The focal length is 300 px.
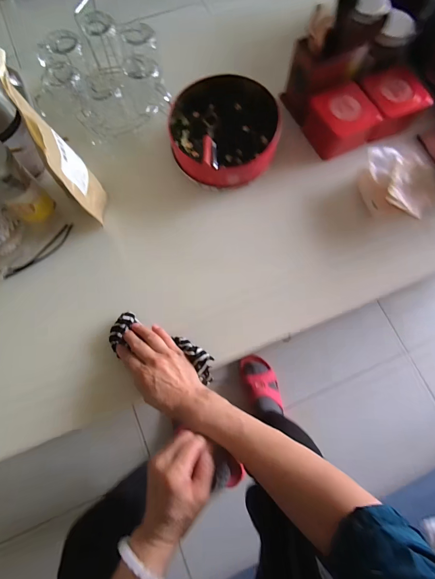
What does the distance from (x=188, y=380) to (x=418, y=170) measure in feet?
1.655

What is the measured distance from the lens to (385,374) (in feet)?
2.890

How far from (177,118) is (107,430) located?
2.718 feet

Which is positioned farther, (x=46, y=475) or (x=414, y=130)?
(x=46, y=475)

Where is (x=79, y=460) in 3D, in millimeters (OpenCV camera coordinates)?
(-371, 464, 805)

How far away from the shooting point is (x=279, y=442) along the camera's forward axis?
1.097 ft

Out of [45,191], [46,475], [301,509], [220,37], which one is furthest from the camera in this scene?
[220,37]

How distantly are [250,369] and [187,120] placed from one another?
0.622m

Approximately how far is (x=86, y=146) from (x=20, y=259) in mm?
237

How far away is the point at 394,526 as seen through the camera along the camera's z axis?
248 mm

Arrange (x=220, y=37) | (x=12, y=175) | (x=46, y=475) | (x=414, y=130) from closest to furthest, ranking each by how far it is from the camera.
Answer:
(x=12, y=175) < (x=414, y=130) < (x=46, y=475) < (x=220, y=37)

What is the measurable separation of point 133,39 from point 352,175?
44.8 centimetres

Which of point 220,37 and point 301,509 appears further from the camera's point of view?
point 220,37

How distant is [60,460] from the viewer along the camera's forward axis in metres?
0.773

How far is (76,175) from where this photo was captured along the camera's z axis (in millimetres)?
425

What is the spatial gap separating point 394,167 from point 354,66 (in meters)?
0.205

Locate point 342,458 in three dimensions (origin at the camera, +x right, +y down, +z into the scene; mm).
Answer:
(367, 496, 874)

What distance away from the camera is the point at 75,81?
0.489 m

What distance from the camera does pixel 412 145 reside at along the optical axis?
55.0 centimetres

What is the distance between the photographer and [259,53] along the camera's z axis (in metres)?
0.933

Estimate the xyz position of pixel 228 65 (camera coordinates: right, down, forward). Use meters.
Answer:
(0.036, -0.730, 0.970)

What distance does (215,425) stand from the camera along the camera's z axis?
362mm

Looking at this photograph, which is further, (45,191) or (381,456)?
(381,456)
